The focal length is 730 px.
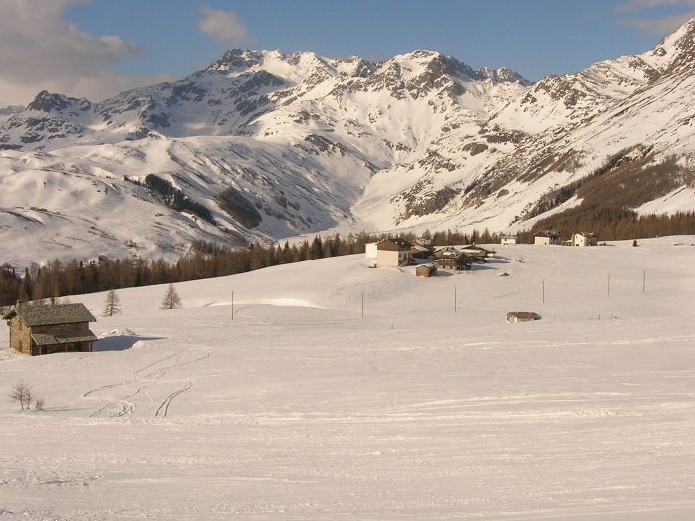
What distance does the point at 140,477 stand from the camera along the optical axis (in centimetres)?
1799

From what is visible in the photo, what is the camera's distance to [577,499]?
14324mm

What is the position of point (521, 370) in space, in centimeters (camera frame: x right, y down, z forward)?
(813, 515, 3422)

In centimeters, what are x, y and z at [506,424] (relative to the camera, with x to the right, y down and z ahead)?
(497, 514, 2297)

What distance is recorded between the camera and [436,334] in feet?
170

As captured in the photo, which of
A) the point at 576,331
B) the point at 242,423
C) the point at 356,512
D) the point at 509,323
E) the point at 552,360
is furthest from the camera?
the point at 509,323

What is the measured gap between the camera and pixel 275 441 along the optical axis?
22275mm

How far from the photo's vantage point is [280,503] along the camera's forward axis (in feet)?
49.7

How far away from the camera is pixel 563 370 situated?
33194mm

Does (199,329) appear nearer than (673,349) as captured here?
No

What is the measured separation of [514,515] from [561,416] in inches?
418

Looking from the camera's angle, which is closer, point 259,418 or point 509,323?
point 259,418

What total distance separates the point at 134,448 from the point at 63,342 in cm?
3586

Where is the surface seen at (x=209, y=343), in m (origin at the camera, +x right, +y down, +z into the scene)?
(-10.12, 6.10, 53.32)

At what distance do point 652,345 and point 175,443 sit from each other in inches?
1060

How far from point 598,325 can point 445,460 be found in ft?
111

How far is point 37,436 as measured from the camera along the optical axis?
2441cm

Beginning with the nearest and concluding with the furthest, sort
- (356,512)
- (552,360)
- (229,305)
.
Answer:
1. (356,512)
2. (552,360)
3. (229,305)

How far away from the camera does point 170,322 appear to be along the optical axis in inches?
2533

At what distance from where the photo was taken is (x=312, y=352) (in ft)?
151

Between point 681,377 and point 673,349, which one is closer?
point 681,377

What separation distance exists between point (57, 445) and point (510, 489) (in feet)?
47.1

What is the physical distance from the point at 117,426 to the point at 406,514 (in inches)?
614
